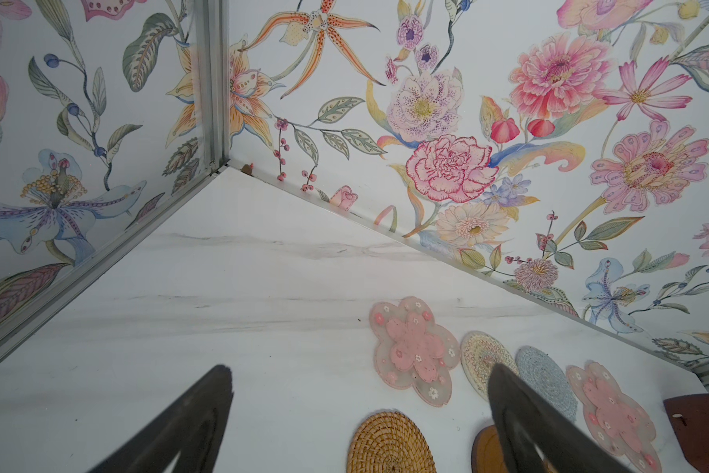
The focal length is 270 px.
**The round tan woven rattan coaster near 388,447 - up or down from the gripper axis in the wrist image?**
Down.

**distance left right from fingers to the round tan woven rattan coaster near 388,447?**
3.5 cm right.

**How deep is the round tan woven rattan coaster near 388,447 relative to the fingertips, in the gripper's pointing direction?**
Approx. 10.6 cm.

